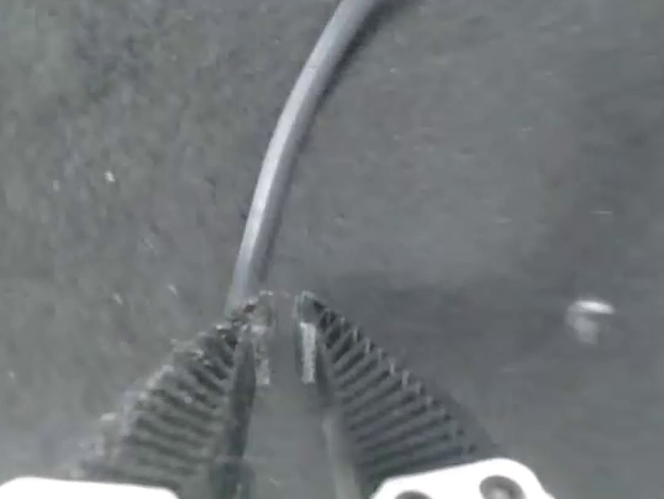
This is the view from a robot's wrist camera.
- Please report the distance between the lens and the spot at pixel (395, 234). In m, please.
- 0.139 m.
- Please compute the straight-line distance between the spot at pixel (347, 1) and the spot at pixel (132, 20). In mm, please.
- 46 mm.
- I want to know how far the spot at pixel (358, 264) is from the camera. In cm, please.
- 14.0 cm.
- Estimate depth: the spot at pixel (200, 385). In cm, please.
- 9.7 cm.
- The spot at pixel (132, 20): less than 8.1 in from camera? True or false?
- True.
